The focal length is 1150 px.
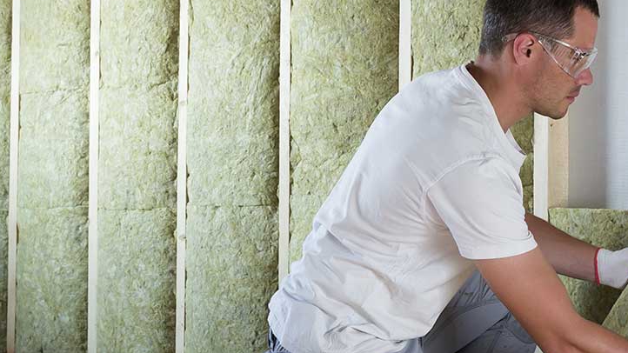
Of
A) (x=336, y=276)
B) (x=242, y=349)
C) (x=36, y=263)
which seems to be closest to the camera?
(x=336, y=276)

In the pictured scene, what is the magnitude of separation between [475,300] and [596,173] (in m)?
0.50

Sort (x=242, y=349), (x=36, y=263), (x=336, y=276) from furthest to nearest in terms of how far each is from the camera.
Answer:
(x=36, y=263), (x=242, y=349), (x=336, y=276)

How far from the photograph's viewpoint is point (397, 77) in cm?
327

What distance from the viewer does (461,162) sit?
7.33ft

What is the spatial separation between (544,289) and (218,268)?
5.49 feet

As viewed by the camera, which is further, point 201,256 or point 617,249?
point 201,256

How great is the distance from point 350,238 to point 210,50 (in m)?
1.52

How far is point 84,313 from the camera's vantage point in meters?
4.11

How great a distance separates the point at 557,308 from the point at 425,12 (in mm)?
1207

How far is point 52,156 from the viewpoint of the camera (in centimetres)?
426

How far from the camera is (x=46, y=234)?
4.26 m

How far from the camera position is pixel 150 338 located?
3.88 meters

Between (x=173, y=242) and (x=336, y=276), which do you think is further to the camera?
(x=173, y=242)

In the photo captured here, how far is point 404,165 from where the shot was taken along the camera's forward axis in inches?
90.2

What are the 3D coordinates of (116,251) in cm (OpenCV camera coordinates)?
(-68, 26, 400)

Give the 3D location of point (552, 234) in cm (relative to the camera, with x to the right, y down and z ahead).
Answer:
(56, 14, 268)

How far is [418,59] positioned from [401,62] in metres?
0.06

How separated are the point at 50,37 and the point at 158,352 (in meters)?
1.28

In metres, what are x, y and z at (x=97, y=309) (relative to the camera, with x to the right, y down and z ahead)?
(-0.75, 0.47, 4.06)

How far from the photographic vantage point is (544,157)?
2899 millimetres

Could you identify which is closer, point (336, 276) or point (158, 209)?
point (336, 276)

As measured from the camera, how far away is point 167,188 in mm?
3872
